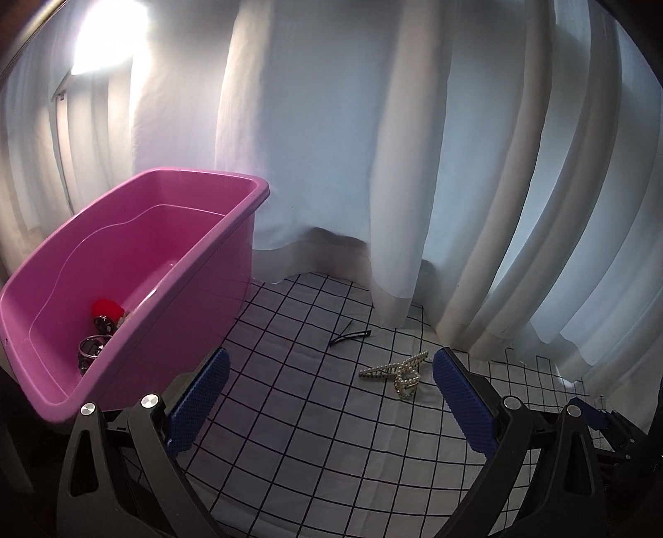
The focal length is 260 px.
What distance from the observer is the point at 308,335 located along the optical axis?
0.37 metres

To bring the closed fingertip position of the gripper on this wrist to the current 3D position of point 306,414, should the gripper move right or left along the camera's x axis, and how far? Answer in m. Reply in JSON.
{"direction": "left", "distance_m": 0.030}

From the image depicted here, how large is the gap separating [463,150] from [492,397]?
13.07 inches

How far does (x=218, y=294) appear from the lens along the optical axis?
27.6cm

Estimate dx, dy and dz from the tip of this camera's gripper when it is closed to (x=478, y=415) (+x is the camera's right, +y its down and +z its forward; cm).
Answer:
(5.0, 1.2, -6.4)

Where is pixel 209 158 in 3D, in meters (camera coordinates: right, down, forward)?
(-0.221, -0.217, 0.389)

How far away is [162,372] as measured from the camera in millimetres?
183

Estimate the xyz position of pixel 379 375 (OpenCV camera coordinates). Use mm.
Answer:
(65, 134, 329)

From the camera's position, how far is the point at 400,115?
231 millimetres

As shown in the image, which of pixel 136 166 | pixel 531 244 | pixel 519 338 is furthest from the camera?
pixel 519 338

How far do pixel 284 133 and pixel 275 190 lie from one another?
0.271 ft

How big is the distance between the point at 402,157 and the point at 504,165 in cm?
12.0

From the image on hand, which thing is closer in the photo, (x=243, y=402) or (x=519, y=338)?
(x=243, y=402)

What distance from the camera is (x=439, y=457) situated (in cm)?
24.8

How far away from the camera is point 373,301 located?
41.9 centimetres

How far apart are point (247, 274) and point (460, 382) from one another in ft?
1.12

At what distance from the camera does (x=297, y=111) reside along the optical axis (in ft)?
0.91

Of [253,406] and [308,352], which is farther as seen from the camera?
[308,352]

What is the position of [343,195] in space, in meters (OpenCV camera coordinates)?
(0.019, -0.129, 0.389)

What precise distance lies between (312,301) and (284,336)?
85 millimetres

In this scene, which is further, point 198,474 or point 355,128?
point 355,128

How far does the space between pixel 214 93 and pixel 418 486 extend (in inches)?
25.61

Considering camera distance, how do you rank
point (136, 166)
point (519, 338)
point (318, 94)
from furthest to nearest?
point (519, 338) → point (136, 166) → point (318, 94)

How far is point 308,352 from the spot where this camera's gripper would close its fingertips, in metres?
0.23

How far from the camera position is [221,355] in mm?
100

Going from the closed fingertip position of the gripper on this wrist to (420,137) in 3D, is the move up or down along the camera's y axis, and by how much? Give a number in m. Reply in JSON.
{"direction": "up", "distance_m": 0.178}

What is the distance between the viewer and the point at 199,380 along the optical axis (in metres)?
0.08
